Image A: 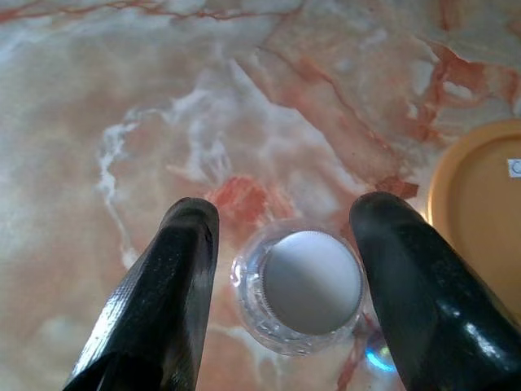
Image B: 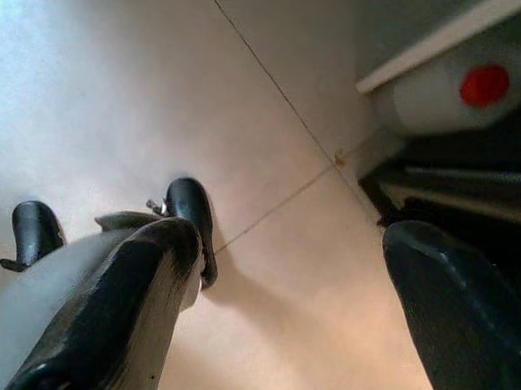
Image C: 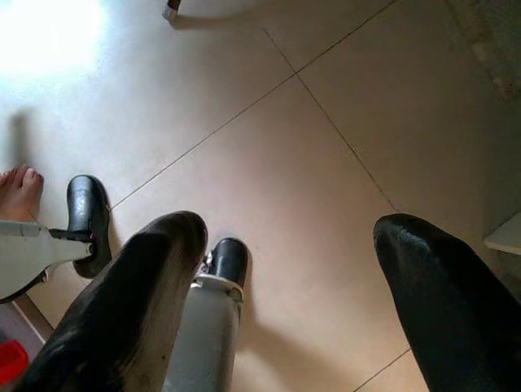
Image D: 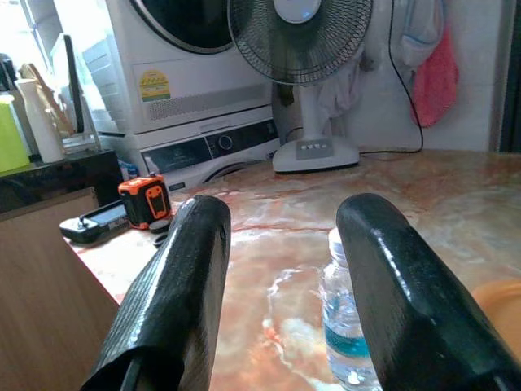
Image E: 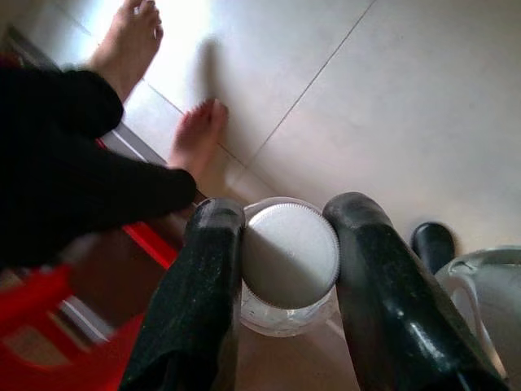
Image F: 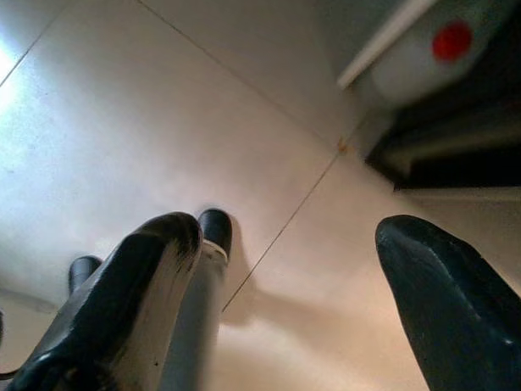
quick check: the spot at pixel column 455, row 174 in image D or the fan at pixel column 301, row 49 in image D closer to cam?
spot at pixel column 455, row 174 in image D
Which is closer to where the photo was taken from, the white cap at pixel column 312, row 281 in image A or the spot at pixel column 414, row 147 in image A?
white cap at pixel column 312, row 281 in image A
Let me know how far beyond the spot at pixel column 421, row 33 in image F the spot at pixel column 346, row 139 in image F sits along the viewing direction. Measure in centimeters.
23
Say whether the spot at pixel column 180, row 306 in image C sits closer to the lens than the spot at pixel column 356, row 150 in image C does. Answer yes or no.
Yes
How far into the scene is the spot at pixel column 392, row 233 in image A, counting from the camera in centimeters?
8
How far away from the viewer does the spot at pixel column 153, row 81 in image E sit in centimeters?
70
